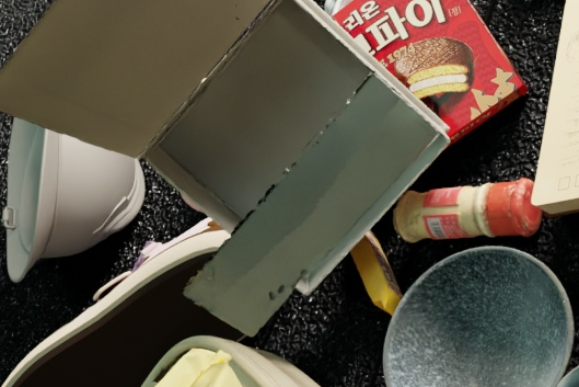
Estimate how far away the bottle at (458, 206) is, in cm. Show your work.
Endpoints: (393, 220), (542, 212)
True size ~ 11.1 cm
Apparent size = sqrt((542 - 393)**2 + (220 - 212)**2) = 149 px
Focal length ~ 1000 px
Distance = focal length * true size / apparent size = 1000 * 11.1 / 149 = 74.5 cm
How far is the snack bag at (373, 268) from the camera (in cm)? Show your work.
Endpoints: (361, 239), (393, 312)
True size ~ 6.3 cm
Apparent size = sqrt((393 - 361)**2 + (312 - 239)**2) = 80 px
Distance = focal length * true size / apparent size = 1000 * 6.3 / 80 = 78.8 cm
